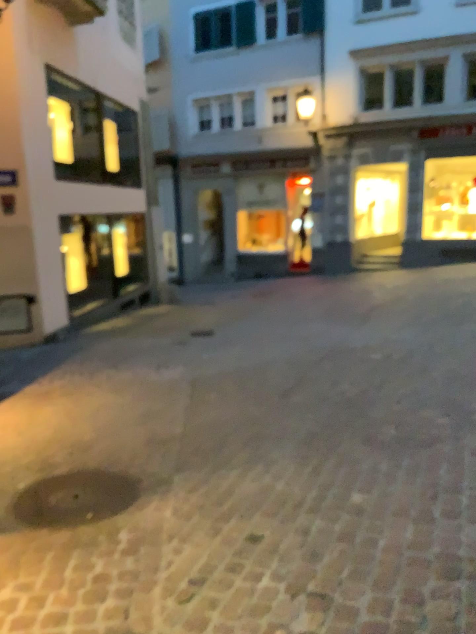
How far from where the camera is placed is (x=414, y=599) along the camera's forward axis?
1.90 meters

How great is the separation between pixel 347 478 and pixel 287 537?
2.13 ft

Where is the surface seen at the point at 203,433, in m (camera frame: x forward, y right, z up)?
(3.90, -0.25, -0.90)

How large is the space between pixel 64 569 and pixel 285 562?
0.95m

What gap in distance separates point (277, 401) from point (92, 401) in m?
1.68

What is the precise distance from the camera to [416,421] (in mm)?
3602

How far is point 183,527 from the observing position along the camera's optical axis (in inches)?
103

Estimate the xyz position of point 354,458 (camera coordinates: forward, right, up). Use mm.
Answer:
(3158, 692, -873)

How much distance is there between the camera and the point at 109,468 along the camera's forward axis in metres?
3.39

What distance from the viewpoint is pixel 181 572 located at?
88.3 inches

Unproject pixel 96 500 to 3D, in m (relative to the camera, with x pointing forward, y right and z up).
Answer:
(2.96, -0.77, -1.05)

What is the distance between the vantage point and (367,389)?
4457 mm

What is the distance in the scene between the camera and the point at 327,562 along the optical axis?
2174 mm

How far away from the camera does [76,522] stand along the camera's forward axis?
2730 mm

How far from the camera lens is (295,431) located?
3.73 m

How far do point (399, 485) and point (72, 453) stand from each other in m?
2.16
